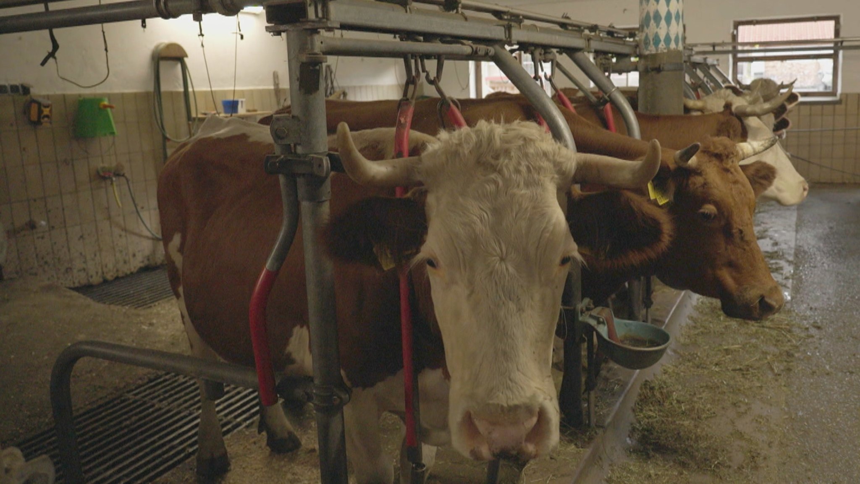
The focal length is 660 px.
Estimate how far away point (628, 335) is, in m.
2.260
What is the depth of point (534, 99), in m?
2.154
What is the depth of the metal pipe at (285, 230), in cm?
154.3
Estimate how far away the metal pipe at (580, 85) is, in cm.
327.0
